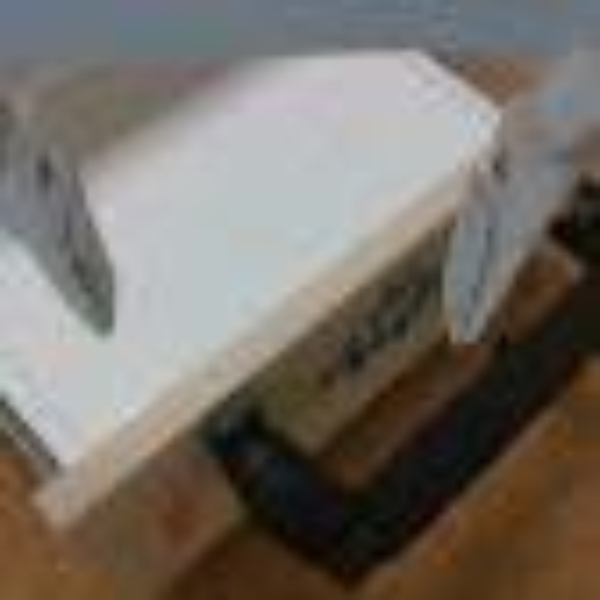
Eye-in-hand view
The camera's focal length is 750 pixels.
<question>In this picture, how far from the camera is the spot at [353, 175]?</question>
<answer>Approximately 40.1 centimeters.</answer>
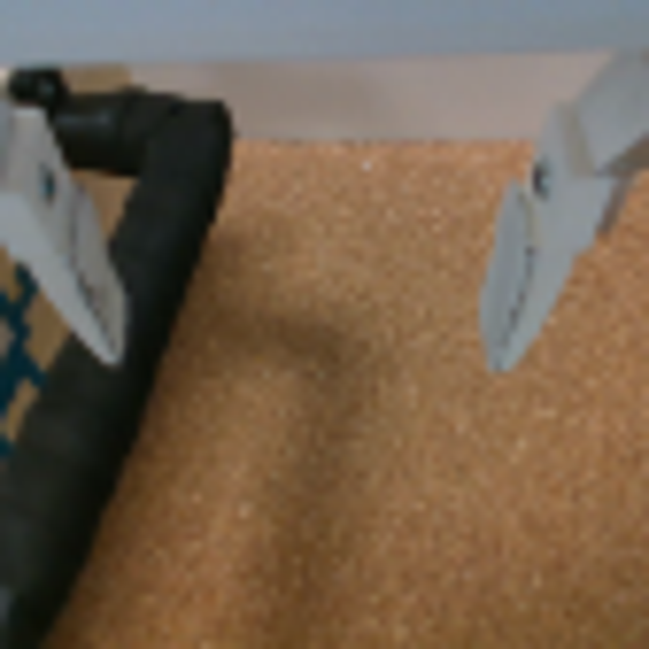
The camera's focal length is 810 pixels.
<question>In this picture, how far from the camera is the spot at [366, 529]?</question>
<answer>Approximately 36.4 centimeters.</answer>
